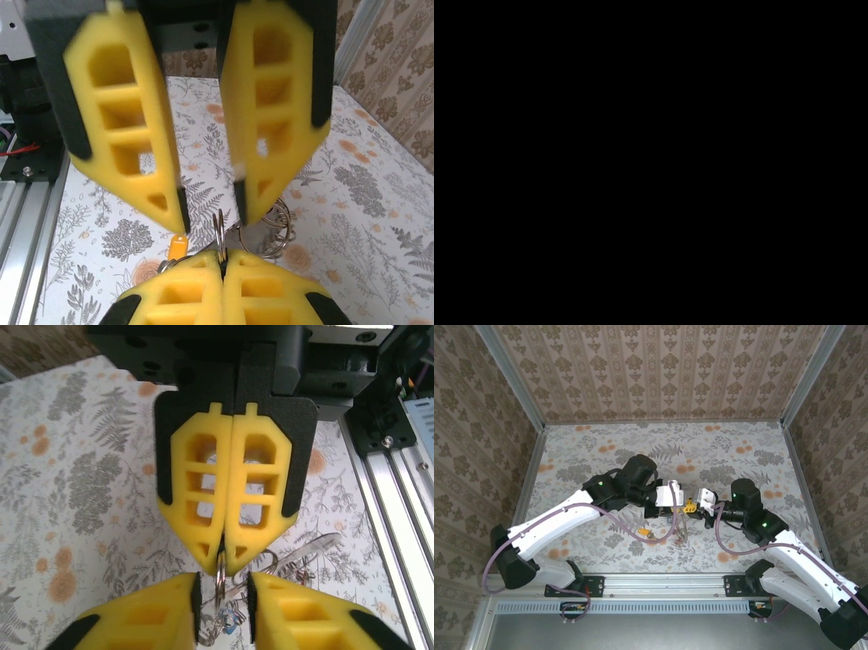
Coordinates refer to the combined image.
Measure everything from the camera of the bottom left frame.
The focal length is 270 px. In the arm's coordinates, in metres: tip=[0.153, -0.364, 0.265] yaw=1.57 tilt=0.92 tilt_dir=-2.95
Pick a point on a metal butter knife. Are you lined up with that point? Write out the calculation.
Metal butter knife: pixel (318, 548)
Where the gripper would land, going straight down: (228, 585)
Error right in the image ≈ 0.058 m
Error up in the image ≈ 0.061 m
Image right, in the arm's axes = (cos(yaw), sin(yaw)) = (cos(1.57), sin(1.57)) = (0.001, 1.000)
Image up, in the arm's axes = (-sin(yaw), cos(yaw)) = (-1.000, 0.001)
Move = error right × image right + error up × image up = 0.058 × (0.001, 1.000) + 0.061 × (-1.000, 0.001) = (-0.061, 0.058) m
Target = tip + move = (0.153, -0.364) + (-0.061, 0.058) = (0.092, -0.306) m
Distance to move = √((-0.061)² + 0.058²) = 0.084 m
Lined up (within 0.02 m)? 0.084 ≥ 0.02, so no
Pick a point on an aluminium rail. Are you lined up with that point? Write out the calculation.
Aluminium rail: pixel (400, 508)
Where the gripper would land, going straight down: (228, 585)
Error right in the image ≈ 0.160 m
Error up in the image ≈ 0.104 m
Image right, in the arm's axes = (cos(yaw), sin(yaw)) = (cos(1.57), sin(1.57)) = (0.001, 1.000)
Image up, in the arm's axes = (-sin(yaw), cos(yaw)) = (-1.000, 0.001)
Move = error right × image right + error up × image up = 0.160 × (0.001, 1.000) + 0.104 × (-1.000, 0.001) = (-0.104, 0.160) m
Target = tip + move = (0.153, -0.364) + (-0.104, 0.160) = (0.049, -0.204) m
Distance to move = √((-0.104)² + 0.160²) = 0.191 m
Lined up (within 0.02 m)? 0.191 ≥ 0.02, so no
